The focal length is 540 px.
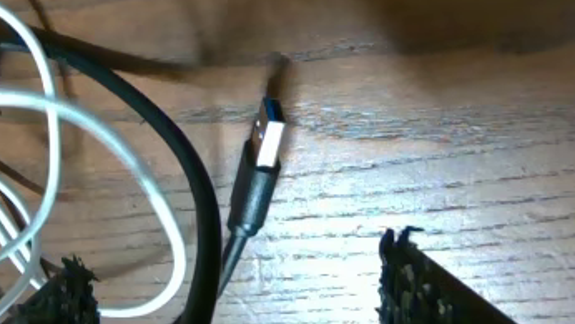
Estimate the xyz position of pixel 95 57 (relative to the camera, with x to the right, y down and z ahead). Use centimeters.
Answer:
(-5.1, -2.8, 13.7)

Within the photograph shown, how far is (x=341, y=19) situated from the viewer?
0.121m

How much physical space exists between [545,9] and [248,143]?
0.072m

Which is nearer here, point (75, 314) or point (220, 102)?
point (75, 314)

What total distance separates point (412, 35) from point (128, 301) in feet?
0.376

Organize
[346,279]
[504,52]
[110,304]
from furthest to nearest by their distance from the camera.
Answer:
[110,304] > [346,279] > [504,52]

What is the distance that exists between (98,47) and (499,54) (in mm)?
96

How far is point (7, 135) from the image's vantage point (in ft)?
0.499

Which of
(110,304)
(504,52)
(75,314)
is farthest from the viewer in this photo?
(110,304)

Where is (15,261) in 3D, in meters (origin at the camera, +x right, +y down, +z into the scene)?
(-0.086, 0.032, 0.165)

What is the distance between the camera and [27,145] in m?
0.152

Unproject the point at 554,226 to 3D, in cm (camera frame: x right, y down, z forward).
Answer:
(6.0, 1.4, 13.1)

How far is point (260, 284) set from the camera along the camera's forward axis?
0.155 meters

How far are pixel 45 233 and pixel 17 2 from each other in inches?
2.82

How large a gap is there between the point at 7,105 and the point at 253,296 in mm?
90

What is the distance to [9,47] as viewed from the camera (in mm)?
139

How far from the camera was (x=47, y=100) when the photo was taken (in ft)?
0.446

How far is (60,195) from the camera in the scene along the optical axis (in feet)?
0.515

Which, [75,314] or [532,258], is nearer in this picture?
[75,314]

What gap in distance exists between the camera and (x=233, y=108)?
0.135m

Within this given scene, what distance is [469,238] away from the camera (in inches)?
5.38

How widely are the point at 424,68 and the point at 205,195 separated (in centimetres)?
5.7

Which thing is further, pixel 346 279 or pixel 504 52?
pixel 346 279
